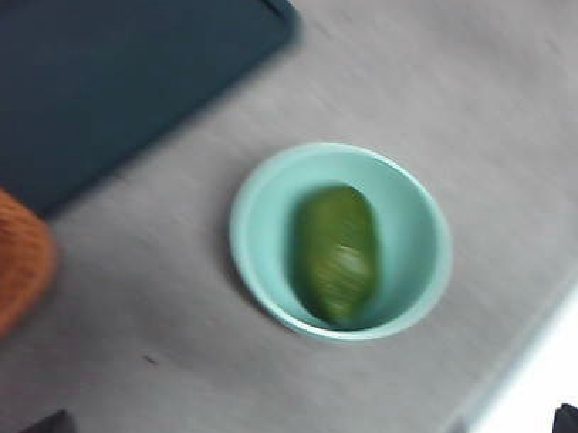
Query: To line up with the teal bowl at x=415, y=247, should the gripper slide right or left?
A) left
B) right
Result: B)
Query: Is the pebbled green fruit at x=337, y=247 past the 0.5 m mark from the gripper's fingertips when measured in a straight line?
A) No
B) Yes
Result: A)
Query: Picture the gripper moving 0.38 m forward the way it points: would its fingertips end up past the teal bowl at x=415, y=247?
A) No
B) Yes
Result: B)
